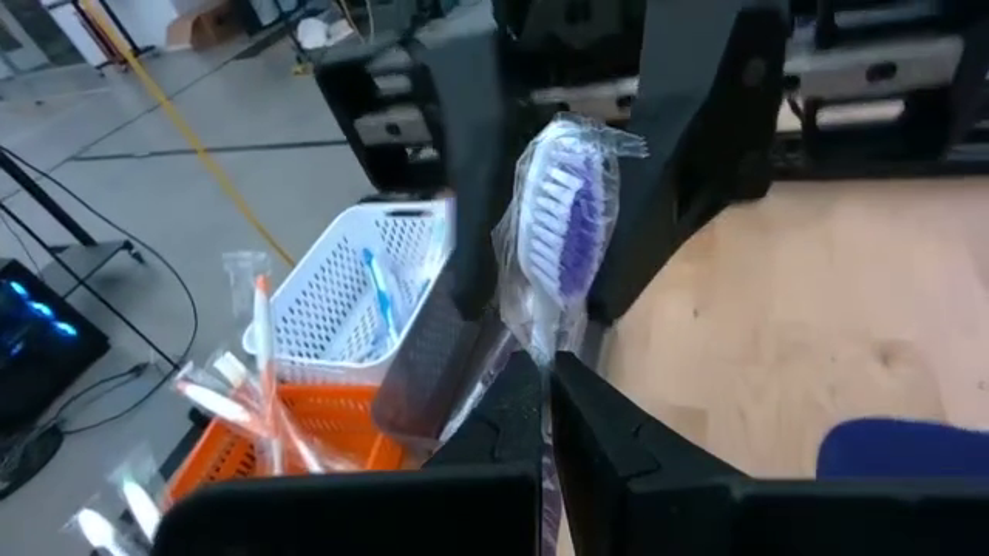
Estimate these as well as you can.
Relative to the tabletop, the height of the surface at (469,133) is twenty-eight centimetres.
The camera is thirty-three centimetres above the tabletop.
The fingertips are twenty-four centimetres off the tabletop.
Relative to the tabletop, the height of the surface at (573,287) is twenty-seven centimetres.
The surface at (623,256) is twenty-seven centimetres above the tabletop.
